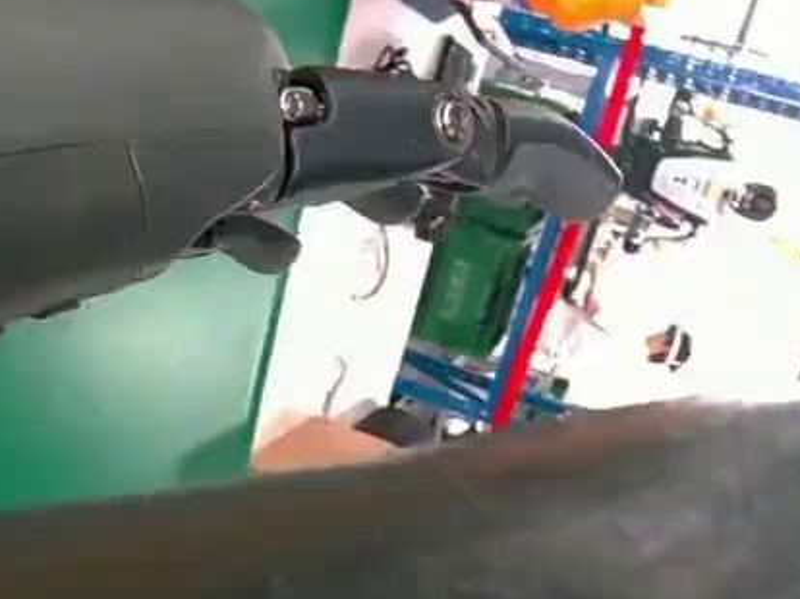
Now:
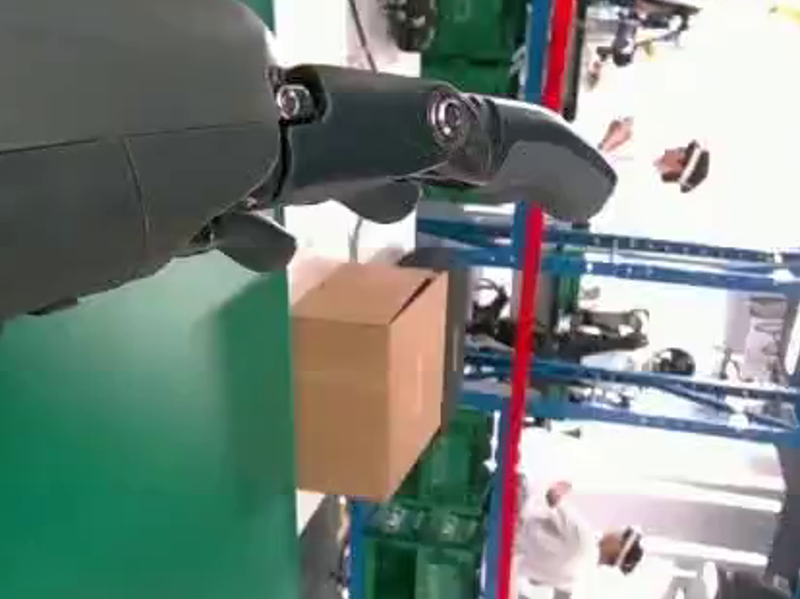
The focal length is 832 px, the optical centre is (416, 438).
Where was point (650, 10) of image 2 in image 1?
[665, 212]
